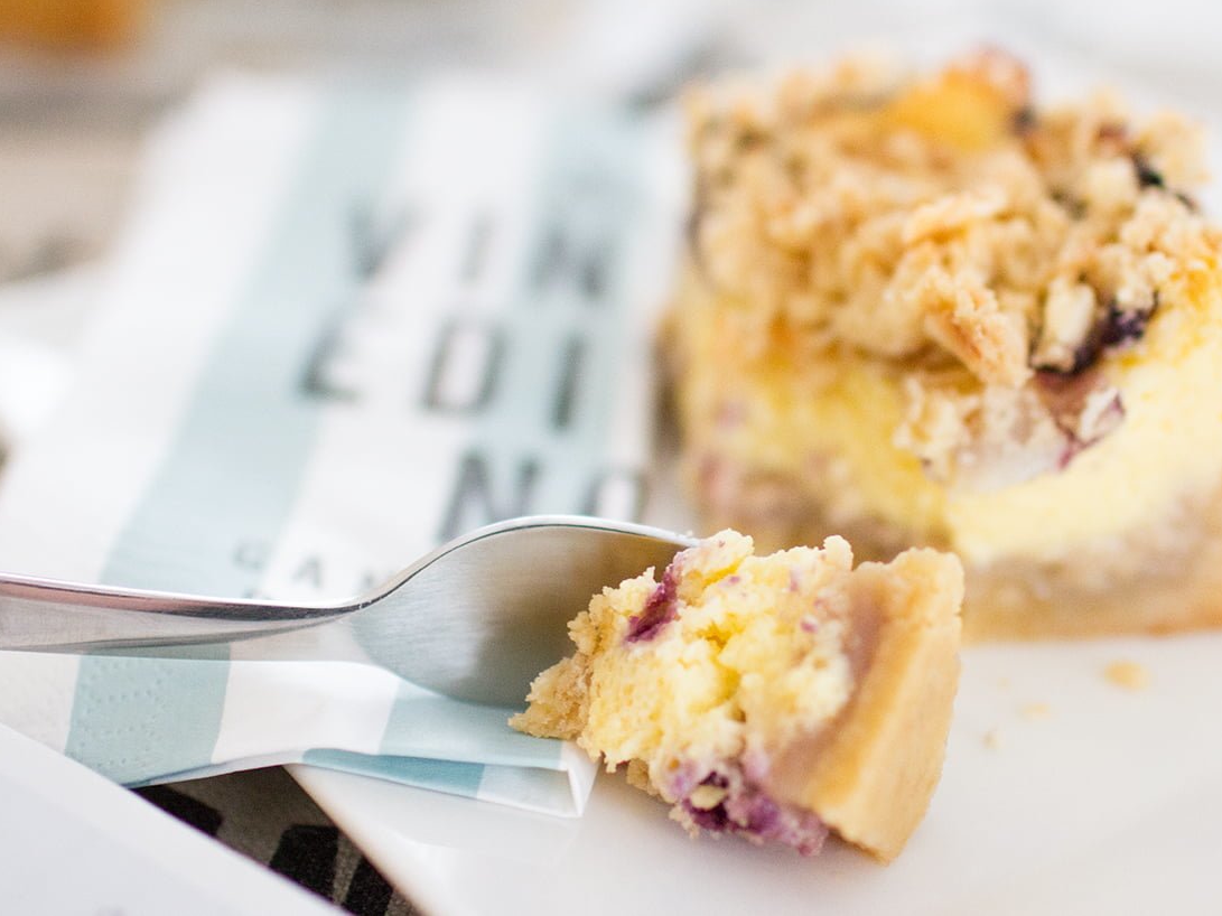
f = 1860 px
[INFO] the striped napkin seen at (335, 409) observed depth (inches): 10.3
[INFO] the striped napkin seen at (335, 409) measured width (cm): 11.5
